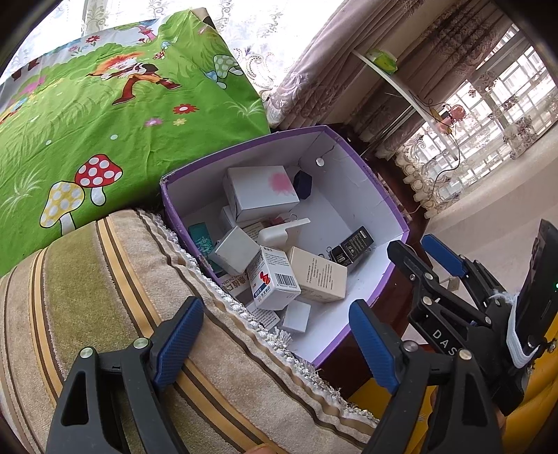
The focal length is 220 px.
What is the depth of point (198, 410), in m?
0.06
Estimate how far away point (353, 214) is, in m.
0.40
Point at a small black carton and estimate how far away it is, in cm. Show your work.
Position in the image: (352, 246)
Endpoints: (344, 239), (358, 258)
Size in pixels = √((358 − 344)² + (258 − 239)²) = 24 px
Real size ≈ 4.1 cm
Distance = focal length × real size ÷ size in pixels = 220 × 4.1 ÷ 24 = 37.6 cm
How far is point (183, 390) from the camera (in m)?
0.07
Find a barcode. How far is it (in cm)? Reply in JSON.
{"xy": [287, 280], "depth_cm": 24.4}
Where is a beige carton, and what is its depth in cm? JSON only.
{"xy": [319, 278], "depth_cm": 29.0}
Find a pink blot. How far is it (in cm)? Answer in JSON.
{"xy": [280, 183], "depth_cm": 29.2}
